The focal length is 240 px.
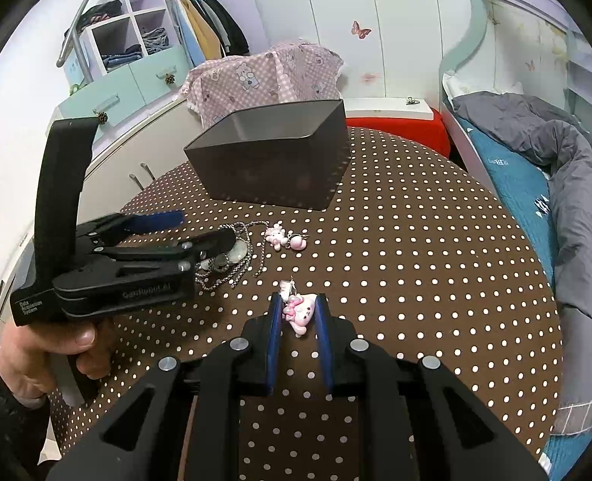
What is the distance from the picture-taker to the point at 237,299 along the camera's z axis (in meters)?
0.158

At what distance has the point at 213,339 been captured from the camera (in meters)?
0.140

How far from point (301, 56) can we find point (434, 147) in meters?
0.877

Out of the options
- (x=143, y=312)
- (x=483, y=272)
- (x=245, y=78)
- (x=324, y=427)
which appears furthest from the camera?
(x=245, y=78)

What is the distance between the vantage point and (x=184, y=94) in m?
0.846

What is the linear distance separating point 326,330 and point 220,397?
49mm

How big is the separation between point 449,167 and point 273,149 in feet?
0.587

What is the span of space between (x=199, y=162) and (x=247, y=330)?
185 mm

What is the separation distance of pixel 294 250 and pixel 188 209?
15.1cm

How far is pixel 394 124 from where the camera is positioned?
3.654 ft

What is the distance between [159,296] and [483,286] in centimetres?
19.4

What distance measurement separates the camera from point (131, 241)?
0.803 feet

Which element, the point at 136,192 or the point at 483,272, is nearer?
the point at 483,272

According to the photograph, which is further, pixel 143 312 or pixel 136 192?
pixel 136 192

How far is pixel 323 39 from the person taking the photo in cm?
109.1

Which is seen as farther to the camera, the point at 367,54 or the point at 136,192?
the point at 367,54

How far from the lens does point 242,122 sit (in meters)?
0.211

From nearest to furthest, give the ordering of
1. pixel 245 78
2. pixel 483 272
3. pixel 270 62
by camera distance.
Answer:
pixel 483 272 → pixel 270 62 → pixel 245 78

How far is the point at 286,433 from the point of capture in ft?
0.304

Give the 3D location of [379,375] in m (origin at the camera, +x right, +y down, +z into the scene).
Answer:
(0.025, 0.041, 0.060)

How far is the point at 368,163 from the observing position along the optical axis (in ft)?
0.754

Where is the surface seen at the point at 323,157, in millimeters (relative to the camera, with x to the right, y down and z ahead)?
(21, -64, 173)

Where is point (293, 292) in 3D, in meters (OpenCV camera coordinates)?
(-0.002, 0.033, 0.147)
